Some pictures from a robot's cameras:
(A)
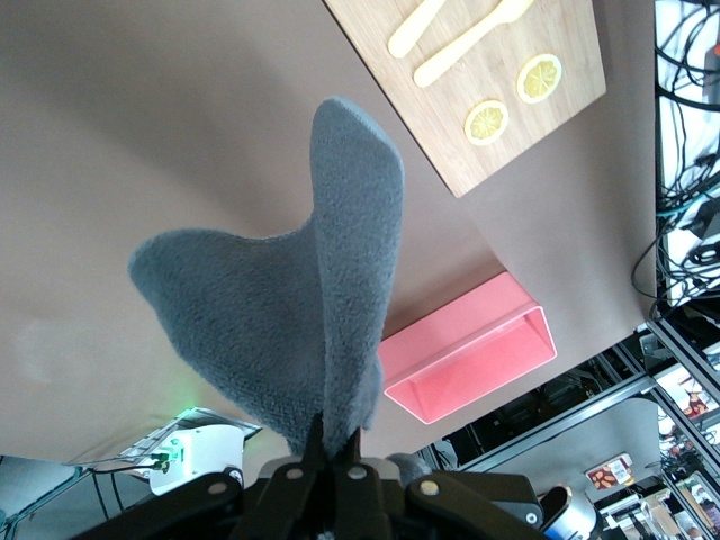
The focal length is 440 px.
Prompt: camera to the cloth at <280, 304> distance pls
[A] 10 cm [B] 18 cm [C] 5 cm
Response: B

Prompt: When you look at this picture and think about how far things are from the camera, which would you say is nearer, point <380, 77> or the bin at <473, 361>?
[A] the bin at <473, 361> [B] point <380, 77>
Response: B

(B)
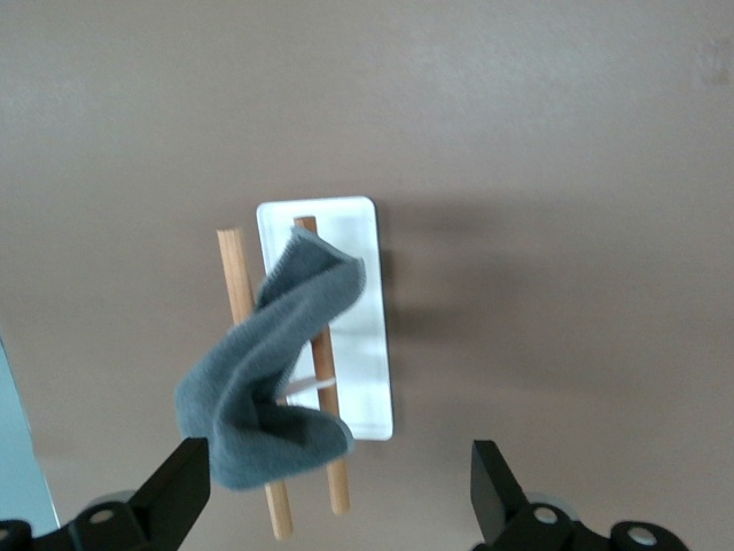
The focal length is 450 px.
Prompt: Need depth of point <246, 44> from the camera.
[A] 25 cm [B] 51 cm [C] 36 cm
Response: C

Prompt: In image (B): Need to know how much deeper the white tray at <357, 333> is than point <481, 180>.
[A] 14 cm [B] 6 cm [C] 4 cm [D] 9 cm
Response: B

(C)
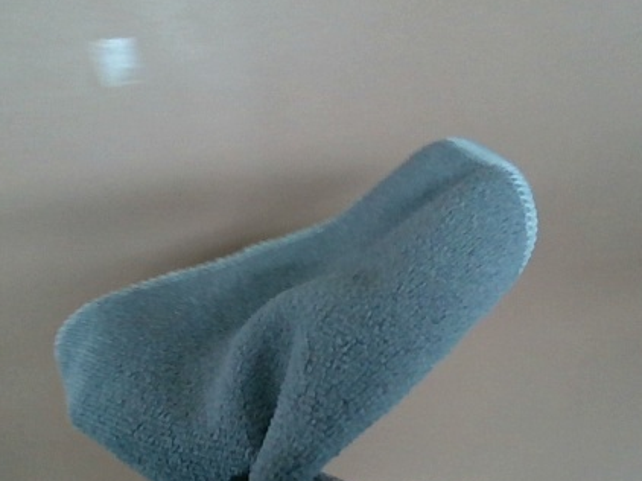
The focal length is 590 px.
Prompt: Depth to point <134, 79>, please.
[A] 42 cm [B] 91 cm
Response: A

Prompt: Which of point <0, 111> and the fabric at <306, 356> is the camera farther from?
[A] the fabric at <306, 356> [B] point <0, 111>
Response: B

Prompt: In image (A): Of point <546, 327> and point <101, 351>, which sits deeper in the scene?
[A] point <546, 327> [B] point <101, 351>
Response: A

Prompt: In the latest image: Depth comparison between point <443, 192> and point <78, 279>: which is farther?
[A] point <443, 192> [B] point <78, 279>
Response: B

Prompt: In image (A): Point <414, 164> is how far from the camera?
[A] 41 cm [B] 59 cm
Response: B

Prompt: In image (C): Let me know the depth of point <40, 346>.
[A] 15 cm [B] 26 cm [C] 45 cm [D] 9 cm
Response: C

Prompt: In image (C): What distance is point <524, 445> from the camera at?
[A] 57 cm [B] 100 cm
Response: A

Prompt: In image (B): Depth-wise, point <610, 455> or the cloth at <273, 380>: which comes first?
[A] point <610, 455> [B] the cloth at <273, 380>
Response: B

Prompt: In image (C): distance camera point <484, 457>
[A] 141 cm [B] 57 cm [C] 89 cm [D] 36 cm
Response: B

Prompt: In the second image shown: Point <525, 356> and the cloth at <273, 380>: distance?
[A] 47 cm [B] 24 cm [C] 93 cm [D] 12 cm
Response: B

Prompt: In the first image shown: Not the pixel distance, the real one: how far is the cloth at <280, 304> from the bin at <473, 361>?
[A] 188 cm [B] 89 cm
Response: B

